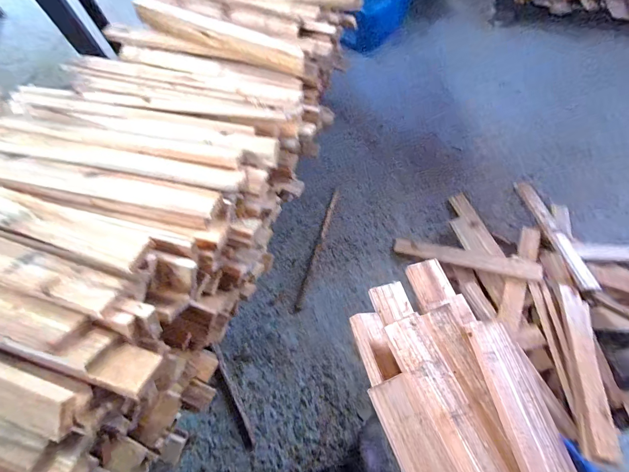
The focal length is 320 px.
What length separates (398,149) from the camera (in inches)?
56.06

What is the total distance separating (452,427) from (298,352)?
79.0cm

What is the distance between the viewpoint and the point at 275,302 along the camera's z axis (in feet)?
3.786

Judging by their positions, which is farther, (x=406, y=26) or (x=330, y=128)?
(x=406, y=26)

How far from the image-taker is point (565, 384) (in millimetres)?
918

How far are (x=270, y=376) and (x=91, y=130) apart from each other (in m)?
0.854

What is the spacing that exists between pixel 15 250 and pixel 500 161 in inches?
61.15

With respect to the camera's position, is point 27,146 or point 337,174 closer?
point 27,146

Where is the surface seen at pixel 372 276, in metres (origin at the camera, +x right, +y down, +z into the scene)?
(0.222, 0.154, 1.201)

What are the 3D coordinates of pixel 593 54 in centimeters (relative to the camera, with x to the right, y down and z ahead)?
(144.3, -93.7, 163.4)

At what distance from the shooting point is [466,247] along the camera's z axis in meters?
1.180

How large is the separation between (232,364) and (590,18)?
87.87 inches

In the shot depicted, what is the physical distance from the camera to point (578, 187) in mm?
1371

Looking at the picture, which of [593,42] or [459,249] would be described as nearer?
[459,249]

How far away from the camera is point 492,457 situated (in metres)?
0.334

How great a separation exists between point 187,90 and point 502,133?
136.5cm

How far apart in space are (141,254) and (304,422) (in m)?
0.818

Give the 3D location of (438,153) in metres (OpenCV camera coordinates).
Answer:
(0.547, -0.364, 1.399)

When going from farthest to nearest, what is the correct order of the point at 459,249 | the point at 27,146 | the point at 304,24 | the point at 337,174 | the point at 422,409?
1. the point at 337,174
2. the point at 459,249
3. the point at 304,24
4. the point at 27,146
5. the point at 422,409

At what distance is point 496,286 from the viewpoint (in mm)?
1113

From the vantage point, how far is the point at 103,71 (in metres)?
0.745

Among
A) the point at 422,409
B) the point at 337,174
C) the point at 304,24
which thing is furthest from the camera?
the point at 337,174

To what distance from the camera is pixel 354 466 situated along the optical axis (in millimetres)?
948
